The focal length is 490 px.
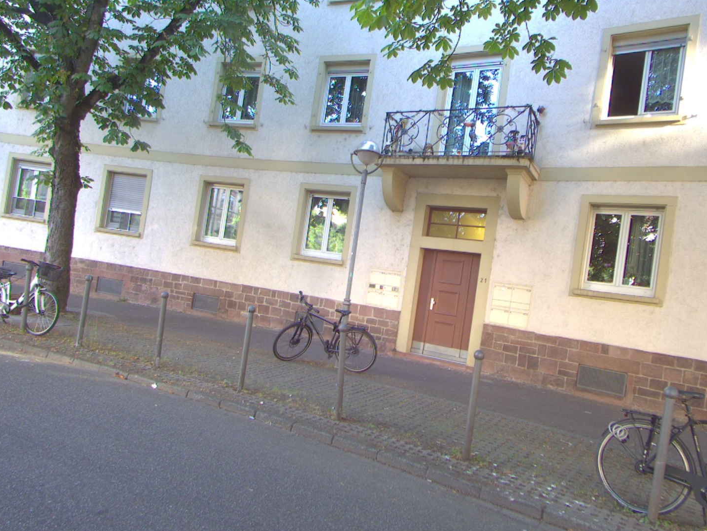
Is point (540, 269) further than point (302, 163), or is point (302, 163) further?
point (302, 163)

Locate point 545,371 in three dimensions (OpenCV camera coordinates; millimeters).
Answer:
(3542, 1883, 8792)

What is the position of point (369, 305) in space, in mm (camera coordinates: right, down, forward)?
(354, 865, 10906)

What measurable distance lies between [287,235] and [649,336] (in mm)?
7910

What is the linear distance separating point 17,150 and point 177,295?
640 cm

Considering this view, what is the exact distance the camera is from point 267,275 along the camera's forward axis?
476 inches

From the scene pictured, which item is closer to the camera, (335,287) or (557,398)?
(557,398)

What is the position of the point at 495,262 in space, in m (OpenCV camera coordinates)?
(2.85, -0.05, 9.63)

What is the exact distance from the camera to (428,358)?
10018 millimetres

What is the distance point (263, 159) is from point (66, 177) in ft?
14.2

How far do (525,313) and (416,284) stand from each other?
2.37m

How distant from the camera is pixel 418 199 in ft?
34.8

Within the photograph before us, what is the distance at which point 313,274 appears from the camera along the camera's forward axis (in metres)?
11.6

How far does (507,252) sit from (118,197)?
10588mm

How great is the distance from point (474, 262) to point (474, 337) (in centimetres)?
152

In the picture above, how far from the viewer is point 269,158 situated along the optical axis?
40.6 feet

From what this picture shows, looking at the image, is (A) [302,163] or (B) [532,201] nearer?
(B) [532,201]

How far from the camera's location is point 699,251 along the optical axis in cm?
772

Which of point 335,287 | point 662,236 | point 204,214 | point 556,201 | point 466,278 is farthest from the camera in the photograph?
point 204,214

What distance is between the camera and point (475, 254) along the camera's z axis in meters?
9.97

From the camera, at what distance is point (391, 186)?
10141 mm

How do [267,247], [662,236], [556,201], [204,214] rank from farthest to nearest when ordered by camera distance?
[204,214], [267,247], [556,201], [662,236]

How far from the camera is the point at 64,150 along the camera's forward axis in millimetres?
9440
